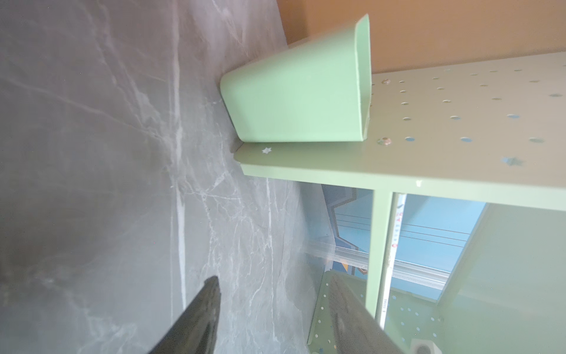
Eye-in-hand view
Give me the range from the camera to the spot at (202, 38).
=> 14.1 centimeters.
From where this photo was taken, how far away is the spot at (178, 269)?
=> 13.6 centimeters.
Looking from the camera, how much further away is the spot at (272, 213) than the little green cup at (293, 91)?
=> 13.6 centimeters.
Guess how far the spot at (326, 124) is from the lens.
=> 12.6 centimeters.
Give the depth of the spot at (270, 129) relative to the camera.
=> 15.1 centimeters.
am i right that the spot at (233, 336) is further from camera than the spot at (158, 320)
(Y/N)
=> Y.
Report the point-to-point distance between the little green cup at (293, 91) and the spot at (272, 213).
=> 16.7 centimeters.
